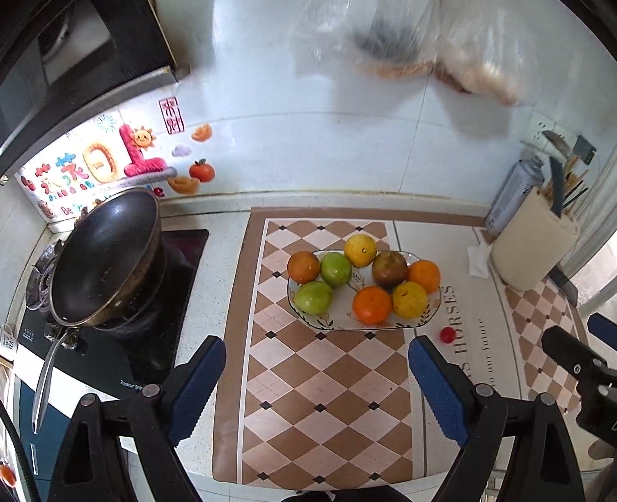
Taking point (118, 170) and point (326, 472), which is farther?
point (118, 170)

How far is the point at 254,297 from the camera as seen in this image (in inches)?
17.51

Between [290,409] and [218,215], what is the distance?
45.5cm

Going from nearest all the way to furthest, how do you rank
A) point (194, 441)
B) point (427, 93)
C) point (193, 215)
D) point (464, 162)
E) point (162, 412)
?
point (162, 412), point (194, 441), point (427, 93), point (464, 162), point (193, 215)

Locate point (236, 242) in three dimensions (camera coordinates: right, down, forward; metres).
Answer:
(-0.155, -0.019, 0.525)

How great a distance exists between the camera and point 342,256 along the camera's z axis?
0.429 metres

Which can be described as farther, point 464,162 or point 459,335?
point 464,162

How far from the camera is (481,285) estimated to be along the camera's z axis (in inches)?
17.48

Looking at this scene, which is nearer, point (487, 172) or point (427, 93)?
point (427, 93)

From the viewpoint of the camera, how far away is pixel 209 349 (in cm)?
9.5

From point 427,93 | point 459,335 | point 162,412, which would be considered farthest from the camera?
point 459,335

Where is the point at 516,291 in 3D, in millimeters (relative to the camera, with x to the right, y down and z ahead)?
(478, 84, 429)

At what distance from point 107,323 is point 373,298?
0.476 meters

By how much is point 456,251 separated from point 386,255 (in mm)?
217

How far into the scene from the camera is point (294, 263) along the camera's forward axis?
0.409m

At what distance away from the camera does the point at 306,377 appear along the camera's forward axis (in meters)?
0.357

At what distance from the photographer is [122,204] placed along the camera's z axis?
432mm

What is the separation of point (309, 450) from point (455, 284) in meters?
0.411

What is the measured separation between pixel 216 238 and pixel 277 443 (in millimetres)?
426

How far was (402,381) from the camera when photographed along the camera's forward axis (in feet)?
1.128

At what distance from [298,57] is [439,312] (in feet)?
1.672

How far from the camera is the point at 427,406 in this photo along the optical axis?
314mm

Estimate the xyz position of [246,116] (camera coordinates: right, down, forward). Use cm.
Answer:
(-11.5, -24.9, 40.7)
